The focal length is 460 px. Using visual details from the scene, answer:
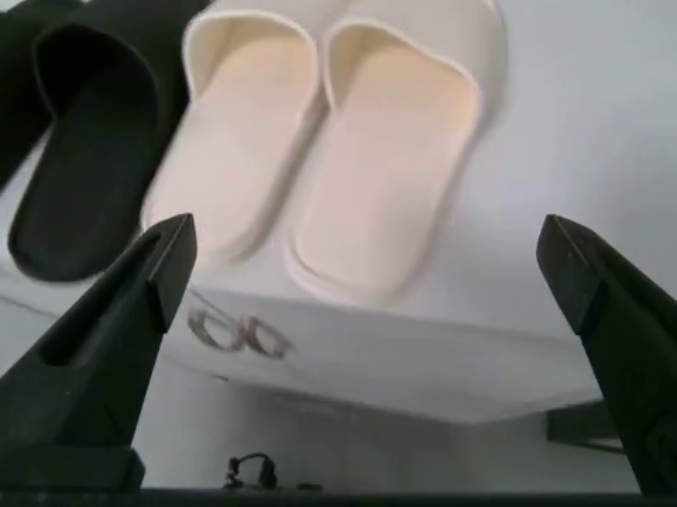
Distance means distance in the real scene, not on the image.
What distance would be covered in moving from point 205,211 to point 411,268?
13.6cm

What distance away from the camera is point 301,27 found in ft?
0.960

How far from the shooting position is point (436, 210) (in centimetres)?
29.1

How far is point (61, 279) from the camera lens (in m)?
0.300

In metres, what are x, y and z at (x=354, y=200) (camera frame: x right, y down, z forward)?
(0.010, -0.034, 0.297)

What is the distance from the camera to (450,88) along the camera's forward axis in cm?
31.4

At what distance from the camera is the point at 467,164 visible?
0.304 m

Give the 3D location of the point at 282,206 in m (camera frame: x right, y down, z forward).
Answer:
(-0.036, -0.031, 0.300)

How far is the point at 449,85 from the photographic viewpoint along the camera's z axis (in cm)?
31.4

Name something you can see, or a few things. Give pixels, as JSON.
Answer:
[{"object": "cream slippers", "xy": [342, 127]}]

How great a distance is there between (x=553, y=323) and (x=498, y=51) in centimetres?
18.3

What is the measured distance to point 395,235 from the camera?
0.286 m

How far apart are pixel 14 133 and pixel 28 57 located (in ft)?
0.186

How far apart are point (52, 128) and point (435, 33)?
0.966ft

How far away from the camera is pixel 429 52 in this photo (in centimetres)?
29.0
